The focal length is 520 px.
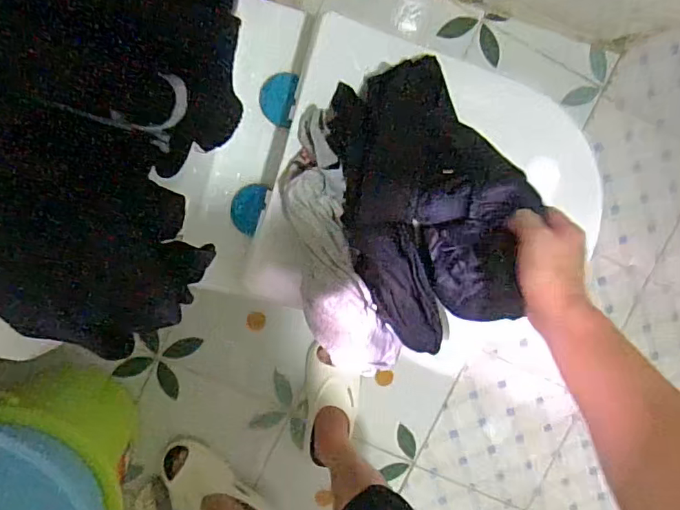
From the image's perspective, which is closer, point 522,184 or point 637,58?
point 522,184

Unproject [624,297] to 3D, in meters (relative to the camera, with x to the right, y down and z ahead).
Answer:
(0.620, 0.093, 1.147)

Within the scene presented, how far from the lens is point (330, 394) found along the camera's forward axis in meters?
1.05

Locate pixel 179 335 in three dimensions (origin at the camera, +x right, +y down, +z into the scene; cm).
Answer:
(-33.1, 16.6, 106.8)

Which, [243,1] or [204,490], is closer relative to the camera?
[243,1]

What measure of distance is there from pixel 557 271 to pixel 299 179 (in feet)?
0.89

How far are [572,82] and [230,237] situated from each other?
833mm

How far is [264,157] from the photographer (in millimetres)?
649

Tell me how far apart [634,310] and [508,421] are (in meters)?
0.37

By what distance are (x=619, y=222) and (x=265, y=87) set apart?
87.4 centimetres

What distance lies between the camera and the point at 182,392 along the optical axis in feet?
3.54

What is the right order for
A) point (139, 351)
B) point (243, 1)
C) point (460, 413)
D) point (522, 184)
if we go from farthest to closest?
point (460, 413)
point (139, 351)
point (243, 1)
point (522, 184)

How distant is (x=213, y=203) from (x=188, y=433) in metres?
0.64

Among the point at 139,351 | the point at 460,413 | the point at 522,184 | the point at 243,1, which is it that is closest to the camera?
the point at 522,184

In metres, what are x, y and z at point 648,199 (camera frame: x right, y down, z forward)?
(0.668, -0.120, 1.137)

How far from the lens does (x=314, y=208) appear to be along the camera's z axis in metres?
0.55

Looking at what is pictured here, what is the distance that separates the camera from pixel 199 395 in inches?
42.75

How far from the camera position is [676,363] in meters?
1.16

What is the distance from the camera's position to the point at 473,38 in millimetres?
1045

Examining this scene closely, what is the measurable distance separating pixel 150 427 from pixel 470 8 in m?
1.06

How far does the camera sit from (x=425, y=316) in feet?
1.96

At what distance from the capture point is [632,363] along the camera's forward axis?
0.38m
